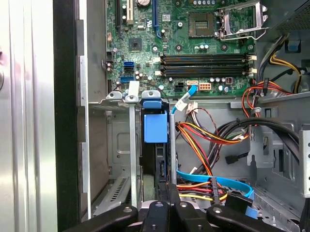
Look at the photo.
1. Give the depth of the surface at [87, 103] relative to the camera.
Approximately 16.9 centimetres.
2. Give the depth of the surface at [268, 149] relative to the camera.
Approximately 27.3 centimetres.
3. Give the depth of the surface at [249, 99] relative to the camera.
Approximately 31.2 centimetres.
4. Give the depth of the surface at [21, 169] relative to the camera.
Approximately 34.0 centimetres.
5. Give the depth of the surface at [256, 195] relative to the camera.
Approximately 25.6 centimetres.
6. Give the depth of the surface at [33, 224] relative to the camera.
Approximately 34.1 centimetres.
